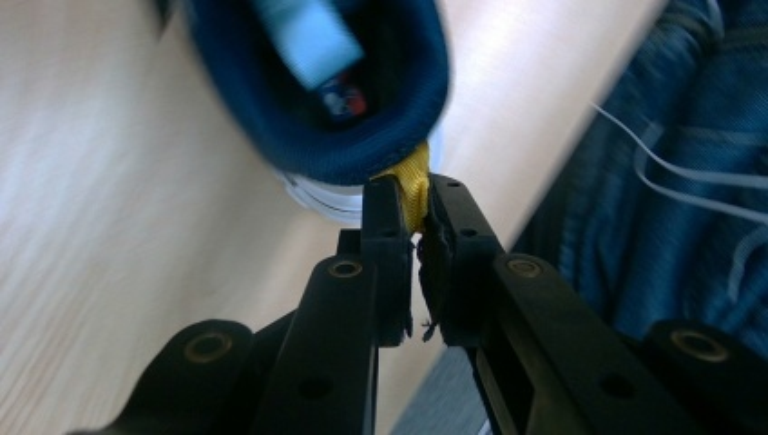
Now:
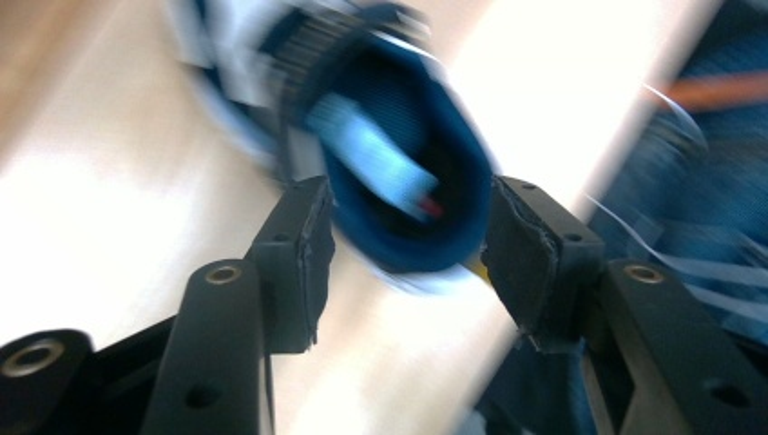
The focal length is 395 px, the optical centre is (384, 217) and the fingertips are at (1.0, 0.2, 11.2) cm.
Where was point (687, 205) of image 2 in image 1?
[698, 104]
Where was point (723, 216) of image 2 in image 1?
[751, 116]
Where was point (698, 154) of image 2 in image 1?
[712, 40]
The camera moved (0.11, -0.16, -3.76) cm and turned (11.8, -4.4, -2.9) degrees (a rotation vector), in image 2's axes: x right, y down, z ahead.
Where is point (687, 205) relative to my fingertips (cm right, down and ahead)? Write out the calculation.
Match in image 1: (698, 104)
Lens distortion: small
With the camera's turn undone = (698, 104) rotated by (-11.8, 4.4, 2.9) degrees = (742, 201)
Parallax in x = 742 − 687 = 55 px
Pixels from centre = 742 − 384 = 358 px
Depth = (focal length × move right − pixels from centre × move ahead) ÷ parallax = (395 × 0.11 − 358 × (-3.76)) ÷ 55 = (43.45 − (-1346.08)) ÷ 55 = 1389.53 ÷ 55 = 25.3 cm
Right of the camera ≈ 19.7 cm
Down from the camera ≈ -0.8 cm
Offset = (right, down, depth) − fingertips = (19.7, -0.8, 25.3) − (1.0, 0.2, 11.2) = (18.7, -1.0, 14.1) cm
Would closing now pinch that exact spot? no
